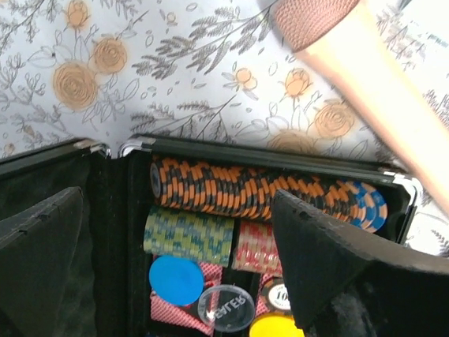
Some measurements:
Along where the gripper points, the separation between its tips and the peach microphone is 9.4 centimetres.
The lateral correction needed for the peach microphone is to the right.
